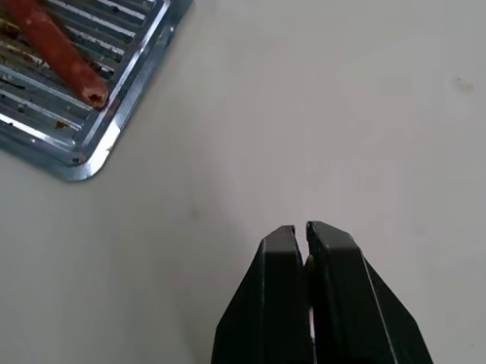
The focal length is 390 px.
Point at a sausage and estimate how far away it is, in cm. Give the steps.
Pixel: (34, 22)
Edge pixels: (38, 52), (62, 33)
Size in the image = √((62 - 38)² + (52 - 33)²) = 31 px
Real size ≈ 1.7 cm
Distance = focal length × real size / size in the image = 390 × 1.7 / 31 = 21.4 cm
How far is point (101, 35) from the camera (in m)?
0.23
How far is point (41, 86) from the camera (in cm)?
21.6
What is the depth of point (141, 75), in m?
0.22
